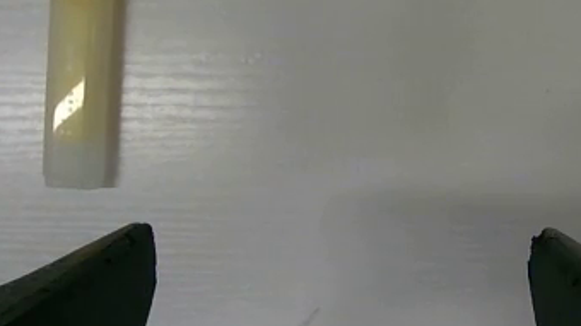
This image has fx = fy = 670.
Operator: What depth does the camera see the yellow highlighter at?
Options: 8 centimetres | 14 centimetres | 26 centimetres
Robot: 26 centimetres
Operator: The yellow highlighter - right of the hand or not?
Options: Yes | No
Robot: No
